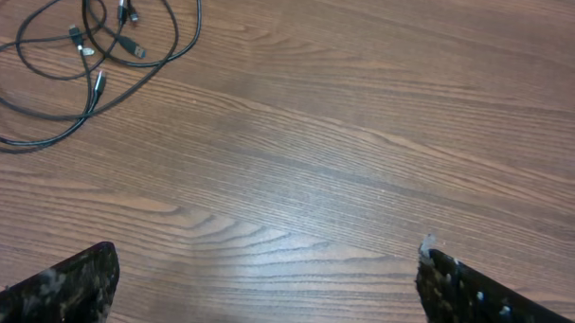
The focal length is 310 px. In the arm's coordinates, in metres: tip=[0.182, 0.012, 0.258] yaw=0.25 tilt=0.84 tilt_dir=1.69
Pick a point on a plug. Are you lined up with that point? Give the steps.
Plug: pixel (130, 44)
Going straight down, the gripper lands at: (237, 270)
Error right in the image: about -0.161 m
Error up in the image: about 0.288 m
Image right, in the arm's axes = (cos(yaw), sin(yaw)) = (cos(0.25), sin(0.25)) = (0.969, 0.247)
Image up, in the arm's axes = (-sin(yaw), cos(yaw)) = (-0.247, 0.969)
Move = error right * image right + error up * image up = -0.161 * (0.969, 0.247) + 0.288 * (-0.247, 0.969) = (-0.227, 0.239) m
New position = tip + move = (0.182, 0.012) + (-0.227, 0.239) = (-0.045, 0.251) m
Distance to move = sqrt((-0.227)^2 + 0.239^2) = 0.330 m
Lined up (within 0.02 m)? 0.330 >= 0.02, so no
